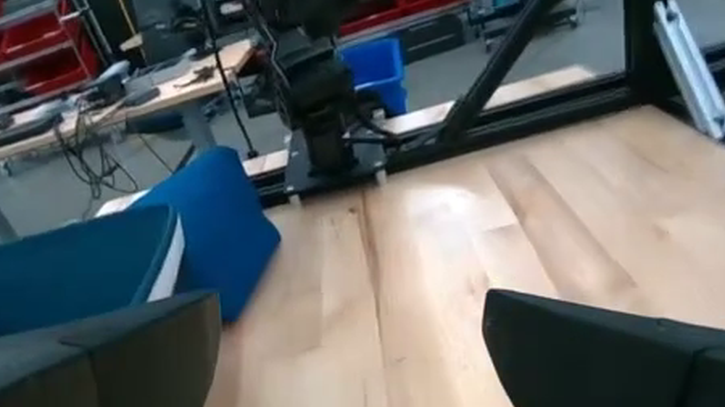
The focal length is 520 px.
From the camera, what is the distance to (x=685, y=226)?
0.422m

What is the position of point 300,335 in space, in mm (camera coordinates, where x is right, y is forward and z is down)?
(-52, 423, 109)

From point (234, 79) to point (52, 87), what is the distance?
3.248 metres

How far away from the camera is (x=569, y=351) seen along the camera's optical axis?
0.082m

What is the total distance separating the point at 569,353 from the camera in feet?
0.269

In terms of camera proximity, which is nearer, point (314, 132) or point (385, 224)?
point (385, 224)

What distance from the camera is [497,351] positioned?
103 mm

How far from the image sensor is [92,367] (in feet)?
0.195

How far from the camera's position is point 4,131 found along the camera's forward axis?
200.9 centimetres

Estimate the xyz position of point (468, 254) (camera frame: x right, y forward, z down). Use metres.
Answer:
(0.089, 0.459, 0.045)

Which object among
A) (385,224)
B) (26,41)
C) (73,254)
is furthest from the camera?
(26,41)

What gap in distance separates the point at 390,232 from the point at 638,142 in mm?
262

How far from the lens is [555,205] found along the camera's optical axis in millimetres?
490

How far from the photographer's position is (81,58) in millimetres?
4172

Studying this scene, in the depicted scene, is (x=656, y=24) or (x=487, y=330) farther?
(x=656, y=24)

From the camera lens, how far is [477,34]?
12.378 feet

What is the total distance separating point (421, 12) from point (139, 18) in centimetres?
198.9

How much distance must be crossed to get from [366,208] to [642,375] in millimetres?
509

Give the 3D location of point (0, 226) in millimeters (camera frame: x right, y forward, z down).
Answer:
(-1767, 2367, 108)

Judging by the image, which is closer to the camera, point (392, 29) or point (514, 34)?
point (514, 34)

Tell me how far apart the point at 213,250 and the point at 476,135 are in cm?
33.1

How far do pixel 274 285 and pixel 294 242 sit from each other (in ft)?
0.234

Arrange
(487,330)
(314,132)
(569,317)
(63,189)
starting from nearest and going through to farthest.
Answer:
(569,317) < (487,330) < (314,132) < (63,189)
